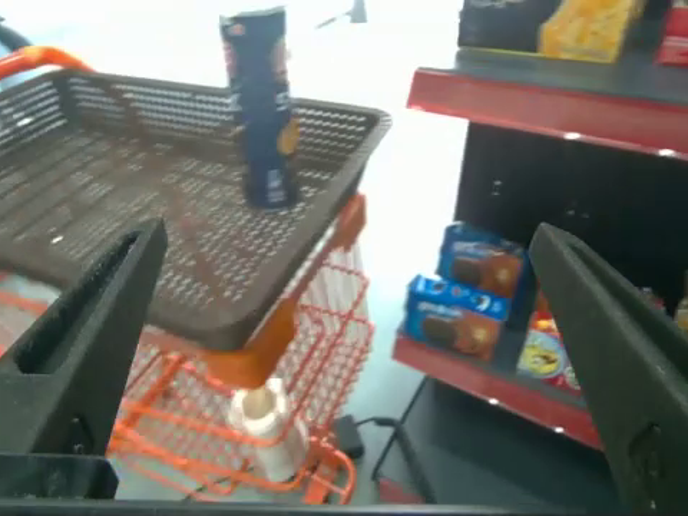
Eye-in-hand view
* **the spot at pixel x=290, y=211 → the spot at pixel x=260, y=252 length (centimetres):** 6.6
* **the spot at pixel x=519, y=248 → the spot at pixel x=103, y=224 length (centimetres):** 60.1
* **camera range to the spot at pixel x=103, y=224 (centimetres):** 52.5
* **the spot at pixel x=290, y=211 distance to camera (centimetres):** 52.1
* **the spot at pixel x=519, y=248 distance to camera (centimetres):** 75.7
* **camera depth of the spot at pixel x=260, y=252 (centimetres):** 48.2
